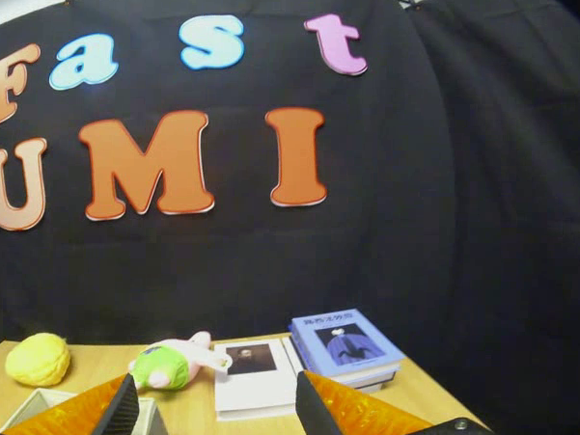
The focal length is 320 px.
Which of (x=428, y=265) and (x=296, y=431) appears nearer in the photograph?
(x=296, y=431)

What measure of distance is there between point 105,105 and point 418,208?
0.966 metres

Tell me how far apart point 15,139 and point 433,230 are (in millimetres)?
1311

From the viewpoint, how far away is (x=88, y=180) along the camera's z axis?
2.371ft

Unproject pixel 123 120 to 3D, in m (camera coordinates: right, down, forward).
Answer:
(-0.432, -0.319, 0.737)

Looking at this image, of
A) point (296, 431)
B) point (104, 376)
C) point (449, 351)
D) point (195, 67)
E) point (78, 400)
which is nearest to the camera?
point (78, 400)

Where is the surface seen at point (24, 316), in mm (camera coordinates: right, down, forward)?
(-809, 345, 679)

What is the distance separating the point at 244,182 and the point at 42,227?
596 mm

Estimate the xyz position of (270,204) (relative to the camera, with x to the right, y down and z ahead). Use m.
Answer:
(-0.050, -0.039, 0.851)

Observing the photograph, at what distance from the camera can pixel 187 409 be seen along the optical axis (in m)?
0.455

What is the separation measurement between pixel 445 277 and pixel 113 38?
1.336 metres

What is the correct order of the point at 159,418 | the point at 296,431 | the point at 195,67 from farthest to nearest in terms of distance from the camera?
the point at 195,67 → the point at 296,431 → the point at 159,418

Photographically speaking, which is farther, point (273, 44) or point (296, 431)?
point (273, 44)

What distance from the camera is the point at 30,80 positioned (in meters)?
0.651

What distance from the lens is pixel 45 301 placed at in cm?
69.9

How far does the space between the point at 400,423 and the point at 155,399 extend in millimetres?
579

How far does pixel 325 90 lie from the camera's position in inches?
34.38

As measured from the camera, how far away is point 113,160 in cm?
73.4

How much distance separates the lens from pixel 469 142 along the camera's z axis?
0.866 meters

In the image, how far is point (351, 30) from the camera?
886 millimetres

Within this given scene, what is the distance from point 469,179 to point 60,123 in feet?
4.024

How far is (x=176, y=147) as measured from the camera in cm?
77.4

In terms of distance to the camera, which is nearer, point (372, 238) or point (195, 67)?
point (195, 67)
